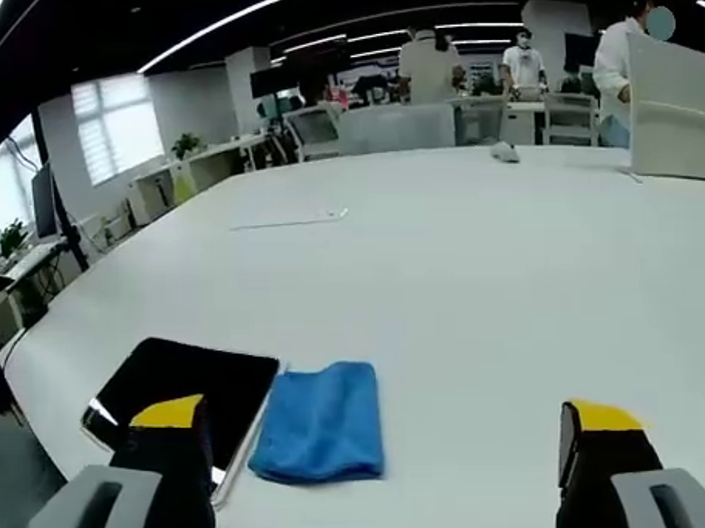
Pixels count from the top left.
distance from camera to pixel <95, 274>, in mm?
approx. 650 mm
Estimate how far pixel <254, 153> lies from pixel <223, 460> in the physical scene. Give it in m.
approx. 4.29 m
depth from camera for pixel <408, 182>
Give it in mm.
approx. 732 mm
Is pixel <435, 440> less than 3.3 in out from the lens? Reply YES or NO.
NO
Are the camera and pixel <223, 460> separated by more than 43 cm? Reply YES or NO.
NO
